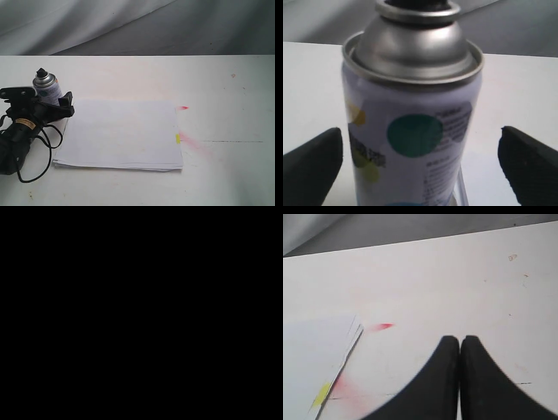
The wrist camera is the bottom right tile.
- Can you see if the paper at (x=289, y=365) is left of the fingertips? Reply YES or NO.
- YES.
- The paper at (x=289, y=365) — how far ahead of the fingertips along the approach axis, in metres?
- Roughly 0.253 m.
